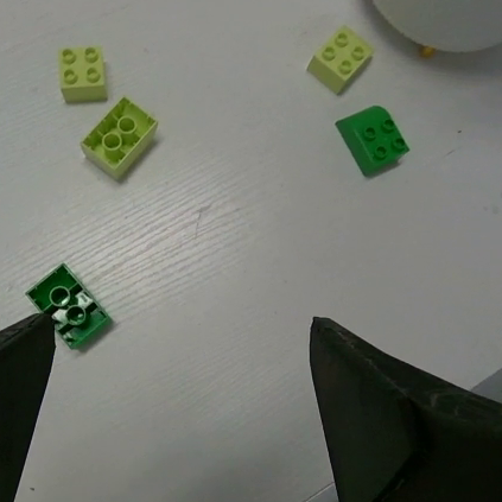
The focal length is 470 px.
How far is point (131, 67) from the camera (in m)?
0.355
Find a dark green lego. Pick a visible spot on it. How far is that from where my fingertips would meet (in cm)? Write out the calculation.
Where the fingertips would meet: at (179, 325), depth ≈ 14.9 cm
Dark green lego: at (369, 132), depth ≈ 34.1 cm
Ahead = object depth - fingertip depth = 34.1 - 14.9 = 19.2 cm
Right of the fingertips ≈ 13.3 cm
Down from the fingertips ≈ -12.0 cm
Straight-line distance = √(ahead² + right² + down²) = √(19.2² + 13.3² + (-12.0)²) = 26.3 cm
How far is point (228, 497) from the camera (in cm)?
30.8
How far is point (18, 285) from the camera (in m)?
0.321
